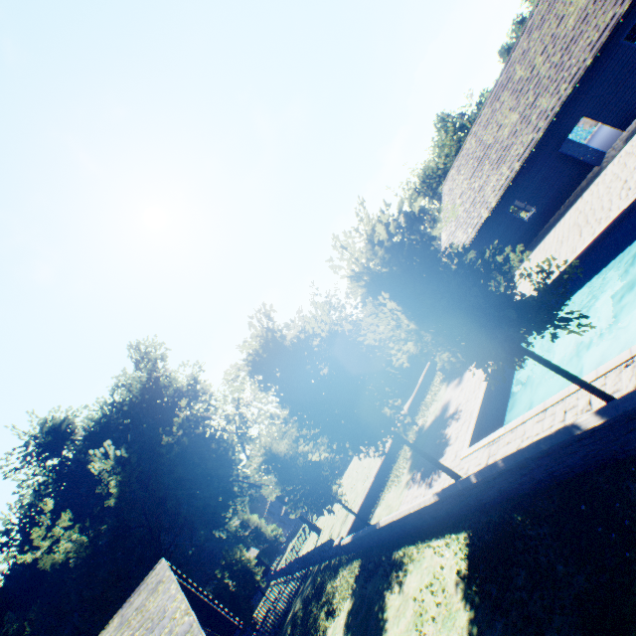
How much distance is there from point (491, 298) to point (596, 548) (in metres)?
4.16

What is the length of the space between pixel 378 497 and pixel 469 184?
23233 millimetres

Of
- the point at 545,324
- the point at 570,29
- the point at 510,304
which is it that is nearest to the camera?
the point at 510,304

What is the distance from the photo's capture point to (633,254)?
38.6 ft

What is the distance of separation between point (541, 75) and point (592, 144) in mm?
7372

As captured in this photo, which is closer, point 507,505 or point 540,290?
point 540,290

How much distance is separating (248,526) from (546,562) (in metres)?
75.3

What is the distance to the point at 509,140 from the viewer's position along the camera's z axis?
20828mm

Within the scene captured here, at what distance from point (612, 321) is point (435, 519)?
1014 cm

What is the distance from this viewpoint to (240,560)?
39281 mm

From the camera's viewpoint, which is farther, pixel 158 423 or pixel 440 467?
pixel 158 423

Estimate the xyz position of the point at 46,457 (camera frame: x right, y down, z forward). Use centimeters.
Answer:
(-3312, 1701, 3875)

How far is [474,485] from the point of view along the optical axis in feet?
26.3

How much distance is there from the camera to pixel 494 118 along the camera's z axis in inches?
875

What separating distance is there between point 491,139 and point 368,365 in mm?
21085

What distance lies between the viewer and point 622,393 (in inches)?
247

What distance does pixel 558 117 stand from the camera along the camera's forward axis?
17906mm

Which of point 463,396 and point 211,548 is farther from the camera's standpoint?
point 211,548

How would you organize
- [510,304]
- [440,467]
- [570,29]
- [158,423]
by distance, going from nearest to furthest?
[510,304] < [440,467] < [570,29] < [158,423]

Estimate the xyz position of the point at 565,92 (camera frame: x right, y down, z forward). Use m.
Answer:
(13.39, -12.15, 17.17)

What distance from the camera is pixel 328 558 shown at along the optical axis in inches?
852

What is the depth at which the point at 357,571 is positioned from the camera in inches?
579

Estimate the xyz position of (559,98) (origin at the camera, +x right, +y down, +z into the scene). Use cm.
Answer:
(1330, -1205, 1748)
